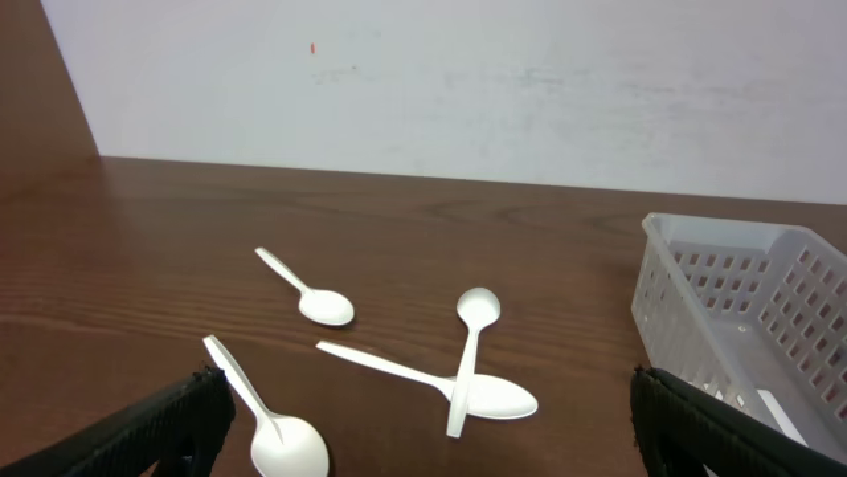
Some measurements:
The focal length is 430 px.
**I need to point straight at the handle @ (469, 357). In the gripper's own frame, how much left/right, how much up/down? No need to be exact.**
0.03 m to the right and 0.15 m down

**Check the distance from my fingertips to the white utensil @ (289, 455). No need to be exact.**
0.19 m

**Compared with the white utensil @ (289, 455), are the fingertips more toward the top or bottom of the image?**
Top

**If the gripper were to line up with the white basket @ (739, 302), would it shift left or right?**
Right

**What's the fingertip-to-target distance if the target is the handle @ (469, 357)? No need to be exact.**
0.23 m

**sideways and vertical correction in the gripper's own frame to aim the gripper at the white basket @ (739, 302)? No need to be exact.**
0.27 m to the right and 0.14 m down

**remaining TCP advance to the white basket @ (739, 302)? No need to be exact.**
0.23 m

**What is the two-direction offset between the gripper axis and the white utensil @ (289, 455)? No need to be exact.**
0.08 m to the left and 0.15 m down

